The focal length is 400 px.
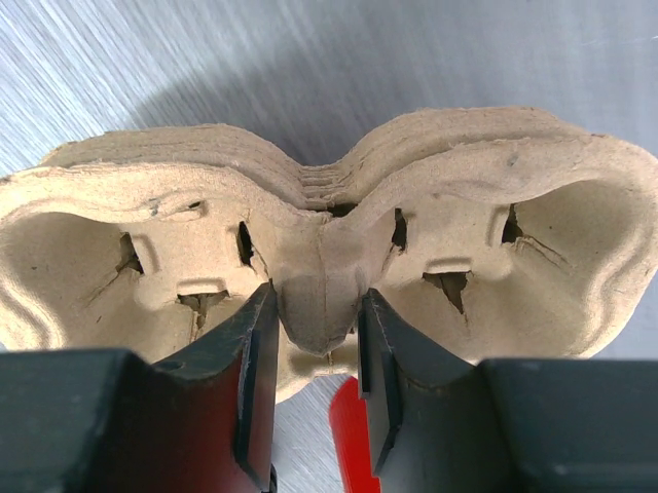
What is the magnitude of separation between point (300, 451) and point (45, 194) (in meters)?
0.299

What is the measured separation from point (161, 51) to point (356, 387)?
0.245 m

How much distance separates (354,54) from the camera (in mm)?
203

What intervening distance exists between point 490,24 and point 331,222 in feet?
0.545

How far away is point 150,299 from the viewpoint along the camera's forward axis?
0.171 meters

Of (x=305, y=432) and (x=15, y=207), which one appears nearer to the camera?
(x=15, y=207)

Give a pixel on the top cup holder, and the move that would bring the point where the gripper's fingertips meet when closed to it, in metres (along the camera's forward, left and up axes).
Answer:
(494,195), offset (-0.029, -0.052, 0.033)

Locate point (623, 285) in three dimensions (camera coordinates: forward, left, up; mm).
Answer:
(141, -103, -14)

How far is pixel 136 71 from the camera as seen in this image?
0.188 metres

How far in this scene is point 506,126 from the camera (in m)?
0.116

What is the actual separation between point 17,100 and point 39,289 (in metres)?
0.114

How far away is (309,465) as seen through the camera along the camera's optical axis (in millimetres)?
344

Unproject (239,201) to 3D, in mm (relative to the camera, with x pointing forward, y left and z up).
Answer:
(112, 25, 12)

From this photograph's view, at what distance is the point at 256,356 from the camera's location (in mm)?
81

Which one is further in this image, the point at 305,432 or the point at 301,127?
the point at 305,432

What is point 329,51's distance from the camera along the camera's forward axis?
0.200m

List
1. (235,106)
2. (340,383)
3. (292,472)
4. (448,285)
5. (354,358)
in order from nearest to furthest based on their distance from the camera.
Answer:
1. (354,358)
2. (448,285)
3. (235,106)
4. (340,383)
5. (292,472)

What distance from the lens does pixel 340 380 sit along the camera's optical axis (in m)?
0.306
